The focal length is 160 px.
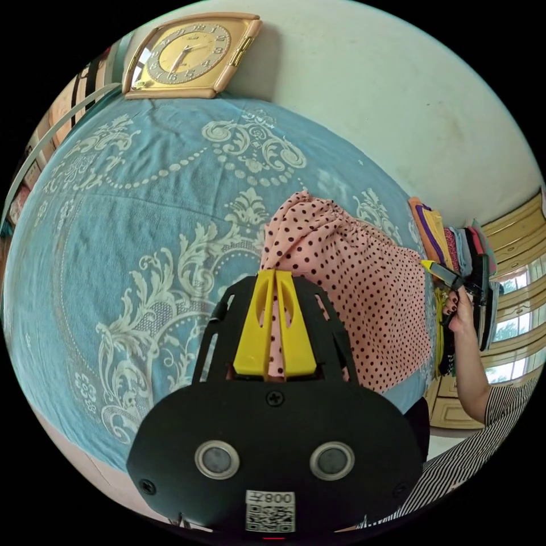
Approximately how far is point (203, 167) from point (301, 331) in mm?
295

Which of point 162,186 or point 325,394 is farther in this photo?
point 162,186

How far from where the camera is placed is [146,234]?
16.8 cm

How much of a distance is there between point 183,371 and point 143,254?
15.3 centimetres

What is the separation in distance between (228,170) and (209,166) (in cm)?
3.6

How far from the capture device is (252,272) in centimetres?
21.8

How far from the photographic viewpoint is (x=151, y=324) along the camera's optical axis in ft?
0.491

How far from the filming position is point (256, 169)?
0.874 feet

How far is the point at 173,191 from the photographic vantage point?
19.4cm

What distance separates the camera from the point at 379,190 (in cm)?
47.7

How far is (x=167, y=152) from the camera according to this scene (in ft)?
0.653

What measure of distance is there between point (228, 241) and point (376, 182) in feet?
2.079

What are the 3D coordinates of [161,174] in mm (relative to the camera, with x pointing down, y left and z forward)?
(-168, 185, 188)

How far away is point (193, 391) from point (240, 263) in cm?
18.0

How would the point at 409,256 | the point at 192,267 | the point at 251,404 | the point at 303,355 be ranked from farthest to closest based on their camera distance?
the point at 409,256 > the point at 192,267 > the point at 303,355 > the point at 251,404

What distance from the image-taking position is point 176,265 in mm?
178

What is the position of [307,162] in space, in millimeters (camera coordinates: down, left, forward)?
(-286, -82, 333)

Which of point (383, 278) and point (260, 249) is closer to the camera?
point (260, 249)

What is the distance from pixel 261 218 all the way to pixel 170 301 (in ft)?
0.584

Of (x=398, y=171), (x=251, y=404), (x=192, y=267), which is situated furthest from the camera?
(x=398, y=171)

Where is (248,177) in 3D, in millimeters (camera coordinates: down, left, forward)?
(-180, 46, 254)

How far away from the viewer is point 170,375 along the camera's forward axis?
0.143 meters

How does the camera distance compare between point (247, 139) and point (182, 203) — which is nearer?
point (182, 203)
